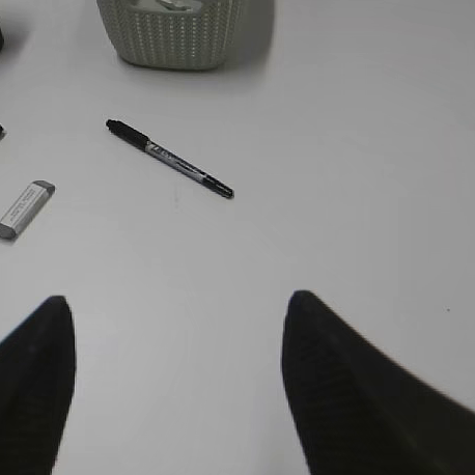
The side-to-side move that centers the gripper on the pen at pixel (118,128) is 5 cm to the left.
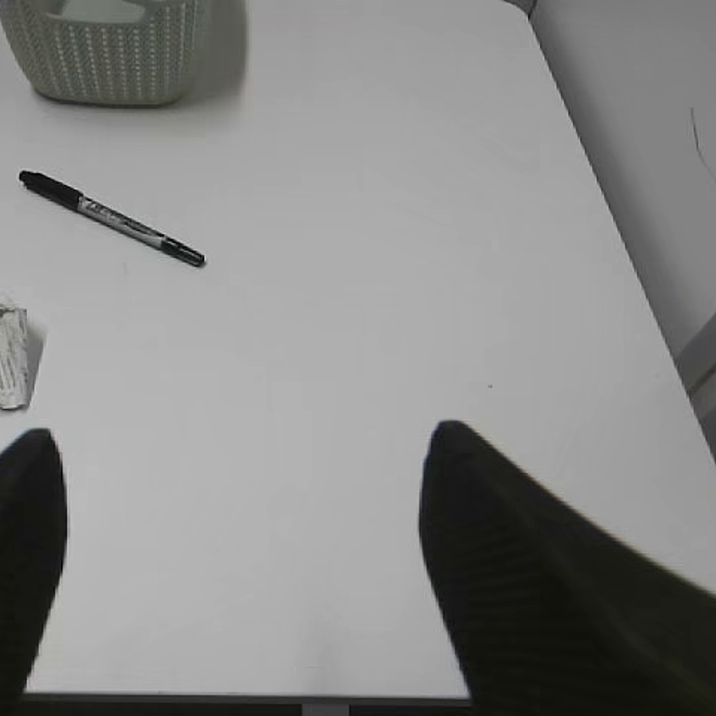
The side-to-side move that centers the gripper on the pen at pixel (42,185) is 13 cm to the left.
